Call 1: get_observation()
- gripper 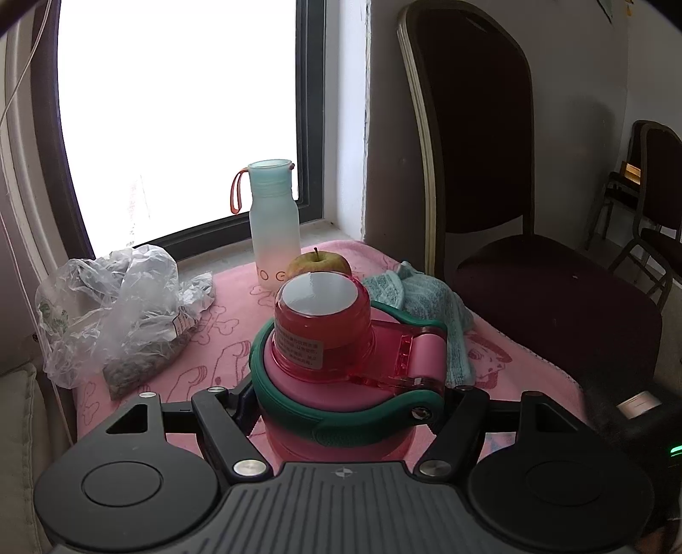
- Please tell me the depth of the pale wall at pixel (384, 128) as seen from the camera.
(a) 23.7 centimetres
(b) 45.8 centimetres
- (b) 45.8 centimetres
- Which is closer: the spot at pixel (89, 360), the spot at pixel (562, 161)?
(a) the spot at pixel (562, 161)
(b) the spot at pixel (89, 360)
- (b) the spot at pixel (89, 360)
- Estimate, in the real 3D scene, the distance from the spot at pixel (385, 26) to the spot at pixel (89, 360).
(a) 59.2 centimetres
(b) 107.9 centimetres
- (a) 59.2 centimetres
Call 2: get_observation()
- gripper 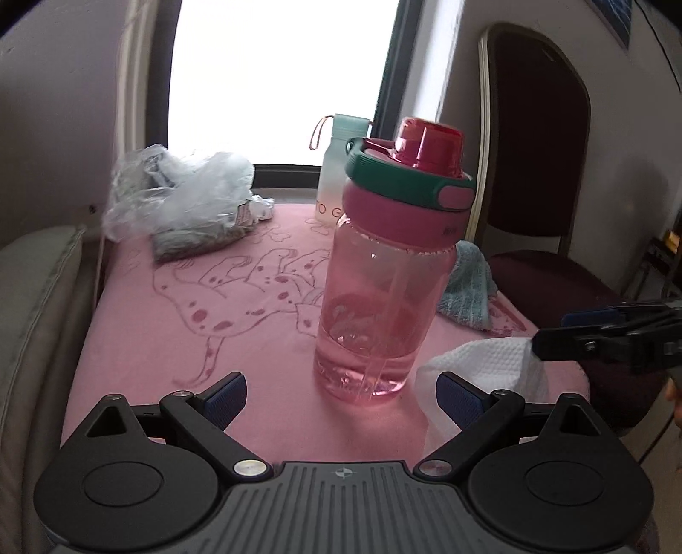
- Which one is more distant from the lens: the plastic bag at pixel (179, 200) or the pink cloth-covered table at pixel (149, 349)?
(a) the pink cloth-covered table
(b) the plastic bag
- (b) the plastic bag
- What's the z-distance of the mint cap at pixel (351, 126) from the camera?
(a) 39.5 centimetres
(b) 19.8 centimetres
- (a) 39.5 centimetres
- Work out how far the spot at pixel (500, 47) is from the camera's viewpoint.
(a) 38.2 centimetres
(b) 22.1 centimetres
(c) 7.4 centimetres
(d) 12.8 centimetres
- (a) 38.2 centimetres
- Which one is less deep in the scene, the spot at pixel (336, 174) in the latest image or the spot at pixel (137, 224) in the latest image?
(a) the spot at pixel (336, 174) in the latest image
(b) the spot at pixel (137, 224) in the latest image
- (b) the spot at pixel (137, 224) in the latest image
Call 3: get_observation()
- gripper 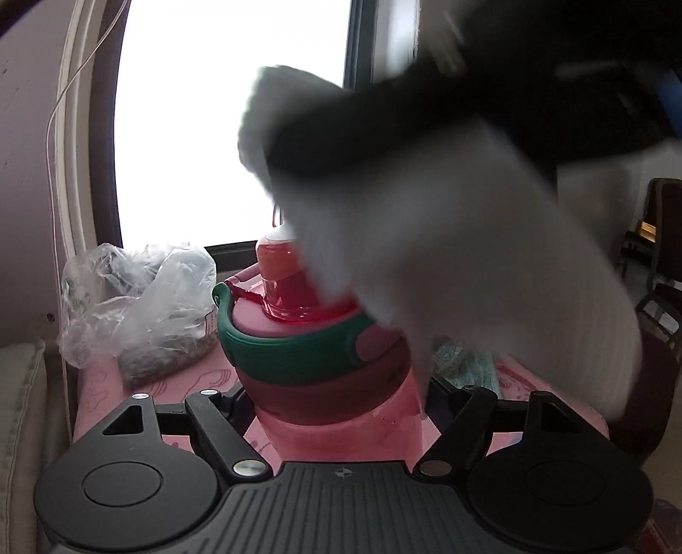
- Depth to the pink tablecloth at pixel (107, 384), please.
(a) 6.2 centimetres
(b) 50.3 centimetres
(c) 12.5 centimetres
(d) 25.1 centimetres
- (d) 25.1 centimetres
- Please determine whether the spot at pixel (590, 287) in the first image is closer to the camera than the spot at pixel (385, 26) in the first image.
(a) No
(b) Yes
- (a) No
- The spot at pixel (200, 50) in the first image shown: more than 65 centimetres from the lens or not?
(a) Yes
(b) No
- (b) No
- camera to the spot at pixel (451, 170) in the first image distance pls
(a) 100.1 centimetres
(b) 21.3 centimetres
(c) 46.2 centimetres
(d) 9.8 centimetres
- (c) 46.2 centimetres
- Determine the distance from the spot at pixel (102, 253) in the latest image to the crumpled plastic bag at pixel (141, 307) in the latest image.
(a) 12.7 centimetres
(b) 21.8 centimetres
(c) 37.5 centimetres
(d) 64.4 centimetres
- (a) 12.7 centimetres
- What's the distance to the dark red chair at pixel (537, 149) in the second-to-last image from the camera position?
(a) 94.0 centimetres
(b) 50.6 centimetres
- (b) 50.6 centimetres
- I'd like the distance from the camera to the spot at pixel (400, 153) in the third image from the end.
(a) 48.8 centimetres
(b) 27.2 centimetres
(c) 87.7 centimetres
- (a) 48.8 centimetres
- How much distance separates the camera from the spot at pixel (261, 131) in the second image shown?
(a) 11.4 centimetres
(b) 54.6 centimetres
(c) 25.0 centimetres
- (b) 54.6 centimetres
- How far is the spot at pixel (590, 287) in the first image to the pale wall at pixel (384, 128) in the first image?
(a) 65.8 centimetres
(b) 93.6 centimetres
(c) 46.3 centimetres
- (c) 46.3 centimetres
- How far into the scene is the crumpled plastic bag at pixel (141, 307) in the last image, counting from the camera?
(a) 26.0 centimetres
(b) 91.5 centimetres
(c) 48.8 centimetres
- (a) 26.0 centimetres
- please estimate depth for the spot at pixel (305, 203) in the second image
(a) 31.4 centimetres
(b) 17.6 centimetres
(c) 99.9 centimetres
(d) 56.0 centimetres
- (d) 56.0 centimetres
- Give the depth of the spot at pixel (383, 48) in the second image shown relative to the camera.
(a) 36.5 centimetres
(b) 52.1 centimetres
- (b) 52.1 centimetres
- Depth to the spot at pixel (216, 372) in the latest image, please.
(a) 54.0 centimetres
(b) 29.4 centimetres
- (b) 29.4 centimetres
